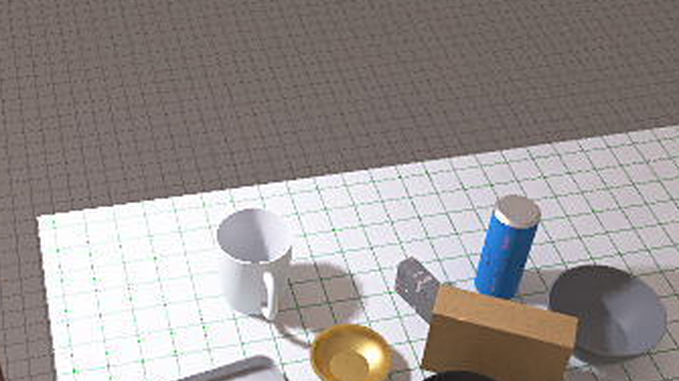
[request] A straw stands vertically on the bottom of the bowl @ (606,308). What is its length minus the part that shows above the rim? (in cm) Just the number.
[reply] 5.1
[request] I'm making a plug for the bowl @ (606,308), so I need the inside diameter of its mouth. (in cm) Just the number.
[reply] 13.0
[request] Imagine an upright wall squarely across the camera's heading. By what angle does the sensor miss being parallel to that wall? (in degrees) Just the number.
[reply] 43
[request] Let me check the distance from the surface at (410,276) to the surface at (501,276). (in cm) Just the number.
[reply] 10.7
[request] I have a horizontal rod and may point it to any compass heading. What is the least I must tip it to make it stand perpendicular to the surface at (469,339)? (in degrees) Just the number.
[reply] 0
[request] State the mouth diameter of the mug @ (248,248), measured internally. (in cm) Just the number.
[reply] 8.6
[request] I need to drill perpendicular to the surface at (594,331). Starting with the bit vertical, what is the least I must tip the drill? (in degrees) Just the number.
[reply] 0
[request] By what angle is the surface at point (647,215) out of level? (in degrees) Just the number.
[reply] 0
